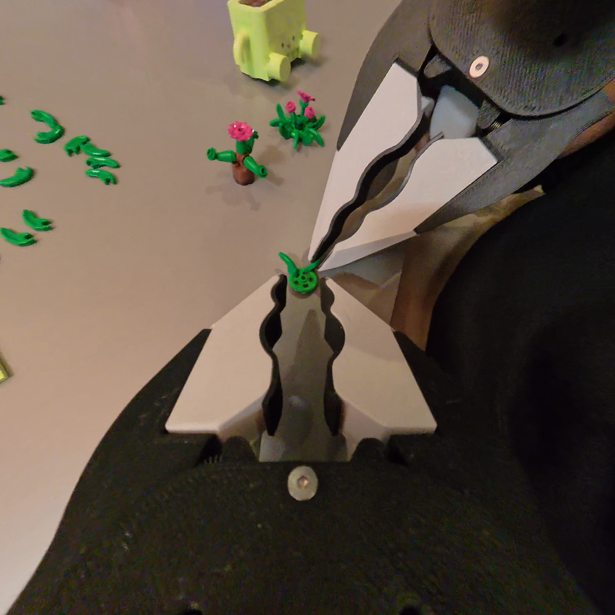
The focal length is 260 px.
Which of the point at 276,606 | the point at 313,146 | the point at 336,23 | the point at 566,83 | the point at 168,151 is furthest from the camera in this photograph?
the point at 336,23

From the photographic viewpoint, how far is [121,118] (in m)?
0.193

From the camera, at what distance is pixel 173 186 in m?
0.182

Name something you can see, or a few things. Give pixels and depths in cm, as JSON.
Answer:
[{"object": "plain tan table", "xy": [150, 299], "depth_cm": 15.4}, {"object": "lime-green toy planter", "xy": [269, 43], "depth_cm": 20.4}]

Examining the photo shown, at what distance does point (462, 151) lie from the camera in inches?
4.33

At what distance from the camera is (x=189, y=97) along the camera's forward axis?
211 mm

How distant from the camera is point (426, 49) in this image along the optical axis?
0.348 feet

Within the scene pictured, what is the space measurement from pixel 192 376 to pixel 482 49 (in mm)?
154

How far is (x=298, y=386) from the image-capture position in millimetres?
152

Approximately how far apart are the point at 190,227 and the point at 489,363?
20.7cm

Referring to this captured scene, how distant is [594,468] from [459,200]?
13.0 cm

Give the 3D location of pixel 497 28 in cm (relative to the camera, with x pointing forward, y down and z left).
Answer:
(9.2, -10.0, -6.8)

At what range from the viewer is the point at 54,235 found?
15.7 cm

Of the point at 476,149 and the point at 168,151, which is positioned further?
the point at 168,151

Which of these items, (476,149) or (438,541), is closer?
(438,541)

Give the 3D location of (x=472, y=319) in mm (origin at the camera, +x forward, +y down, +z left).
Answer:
(167, 8, -107)

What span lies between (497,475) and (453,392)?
2.1 cm

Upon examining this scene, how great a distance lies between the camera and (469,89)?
0.350ft
